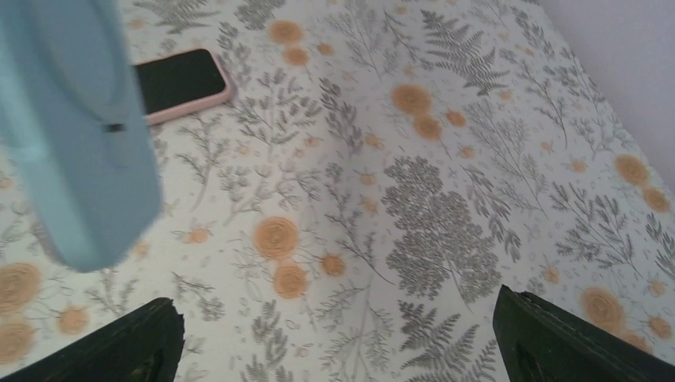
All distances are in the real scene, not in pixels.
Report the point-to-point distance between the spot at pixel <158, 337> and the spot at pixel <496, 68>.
18.4 inches.
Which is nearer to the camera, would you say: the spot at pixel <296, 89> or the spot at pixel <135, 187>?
The spot at pixel <135, 187>.
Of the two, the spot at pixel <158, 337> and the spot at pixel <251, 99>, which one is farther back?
The spot at pixel <251, 99>.
